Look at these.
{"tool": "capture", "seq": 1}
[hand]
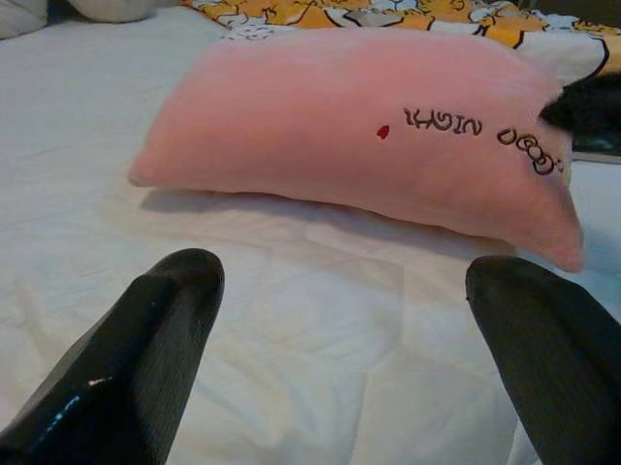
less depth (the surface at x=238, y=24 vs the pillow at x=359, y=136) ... pillow at x=359, y=136
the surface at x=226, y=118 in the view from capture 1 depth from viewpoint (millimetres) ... 324
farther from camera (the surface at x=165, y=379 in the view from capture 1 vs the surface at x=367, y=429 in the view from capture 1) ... surface at x=367, y=429 in the view from capture 1
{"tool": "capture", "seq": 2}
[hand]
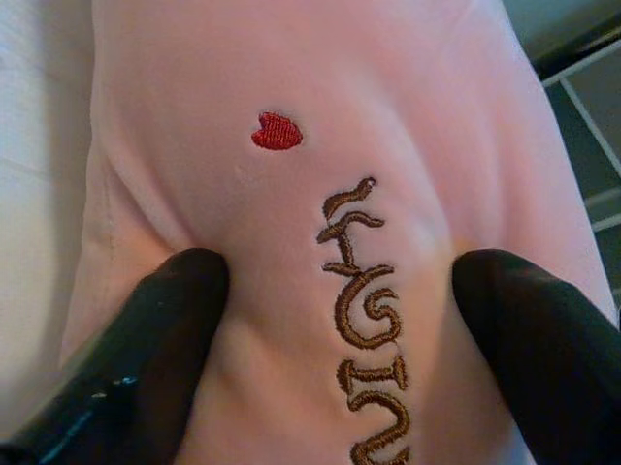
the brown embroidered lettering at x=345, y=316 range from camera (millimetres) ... 80
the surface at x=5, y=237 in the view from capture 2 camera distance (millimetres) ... 107
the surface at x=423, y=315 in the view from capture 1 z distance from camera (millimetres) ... 289
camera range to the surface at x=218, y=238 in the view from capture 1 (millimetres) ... 338
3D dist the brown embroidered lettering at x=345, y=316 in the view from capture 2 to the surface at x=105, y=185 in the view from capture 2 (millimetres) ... 68
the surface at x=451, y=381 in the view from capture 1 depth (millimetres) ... 259
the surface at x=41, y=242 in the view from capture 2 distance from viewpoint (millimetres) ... 114
